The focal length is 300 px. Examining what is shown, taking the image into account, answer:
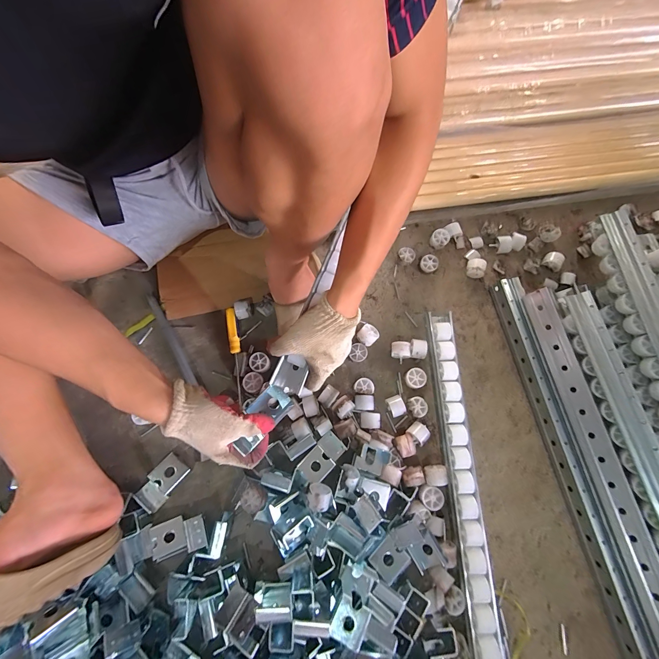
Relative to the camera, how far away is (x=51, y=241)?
427 millimetres

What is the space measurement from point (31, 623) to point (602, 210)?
1221 millimetres

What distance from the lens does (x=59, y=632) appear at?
0.417 m

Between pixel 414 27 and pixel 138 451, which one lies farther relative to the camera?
pixel 138 451

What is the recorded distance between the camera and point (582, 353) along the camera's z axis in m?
0.480

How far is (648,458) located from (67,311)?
0.761 metres

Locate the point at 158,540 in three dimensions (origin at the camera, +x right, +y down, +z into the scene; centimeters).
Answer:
(-26.3, 32.4, 45.7)

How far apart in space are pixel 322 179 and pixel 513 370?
51.8 cm

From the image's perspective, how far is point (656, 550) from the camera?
0.416 meters

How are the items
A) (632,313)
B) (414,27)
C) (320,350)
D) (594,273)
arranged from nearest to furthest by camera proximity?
(414,27)
(320,350)
(632,313)
(594,273)

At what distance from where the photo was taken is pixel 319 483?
466 mm

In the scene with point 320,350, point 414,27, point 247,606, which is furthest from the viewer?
point 247,606

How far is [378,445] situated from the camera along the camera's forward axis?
1.619 ft

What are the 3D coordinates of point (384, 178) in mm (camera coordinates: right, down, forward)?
(58, -159, 314)

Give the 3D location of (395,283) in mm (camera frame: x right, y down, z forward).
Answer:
(135, -93, 611)

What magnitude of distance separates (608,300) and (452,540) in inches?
19.45

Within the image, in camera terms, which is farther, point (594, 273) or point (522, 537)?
point (594, 273)

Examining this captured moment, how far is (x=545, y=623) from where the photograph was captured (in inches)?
18.04

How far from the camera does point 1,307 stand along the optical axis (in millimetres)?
275

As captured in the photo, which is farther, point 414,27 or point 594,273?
point 594,273

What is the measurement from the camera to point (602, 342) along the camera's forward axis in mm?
469

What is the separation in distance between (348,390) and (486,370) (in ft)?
0.870

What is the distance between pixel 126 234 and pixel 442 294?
56.7 centimetres
